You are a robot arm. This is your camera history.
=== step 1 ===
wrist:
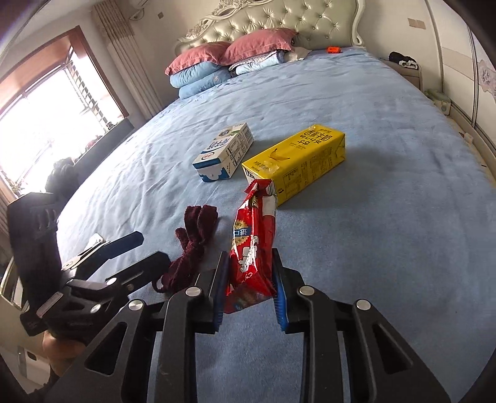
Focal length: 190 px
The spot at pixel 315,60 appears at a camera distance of 0.83 metres.
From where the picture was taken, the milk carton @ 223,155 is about 0.25 metres away.
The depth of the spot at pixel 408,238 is 0.12 metres.
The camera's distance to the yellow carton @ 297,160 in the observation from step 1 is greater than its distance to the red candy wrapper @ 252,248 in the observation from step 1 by 0.07 metres.
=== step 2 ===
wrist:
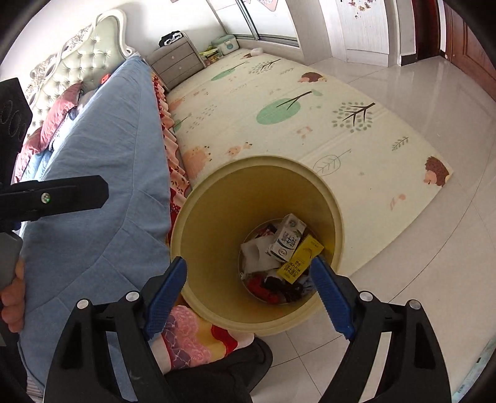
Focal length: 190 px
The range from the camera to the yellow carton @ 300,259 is 0.43 metres.
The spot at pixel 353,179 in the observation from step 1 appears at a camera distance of 0.19 metres.
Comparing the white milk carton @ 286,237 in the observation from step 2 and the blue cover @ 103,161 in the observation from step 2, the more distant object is the white milk carton.
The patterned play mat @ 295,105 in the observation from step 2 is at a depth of 0.74 metres.
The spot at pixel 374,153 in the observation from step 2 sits 0.52 metres from the camera.
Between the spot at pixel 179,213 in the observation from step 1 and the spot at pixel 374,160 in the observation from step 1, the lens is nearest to the spot at pixel 374,160 in the observation from step 1.
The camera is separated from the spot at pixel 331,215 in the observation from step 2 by 0.25 metres.
